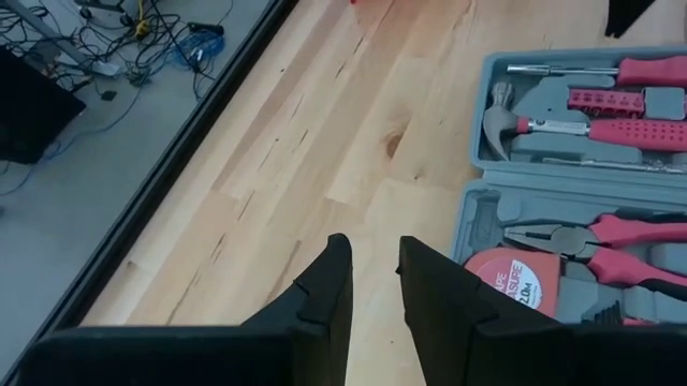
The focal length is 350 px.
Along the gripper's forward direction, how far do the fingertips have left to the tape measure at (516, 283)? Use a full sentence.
In the pointing direction, the distance still to close between the jaws and the tape measure at (516, 283) is 0.086 m.
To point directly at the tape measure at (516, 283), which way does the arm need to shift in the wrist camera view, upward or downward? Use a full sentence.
For pointing at the tape measure at (516, 283), the required shift in the wrist image is down.
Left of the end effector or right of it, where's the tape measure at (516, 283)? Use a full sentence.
To bring the tool in line with the tape measure at (516, 283), nudge it right.
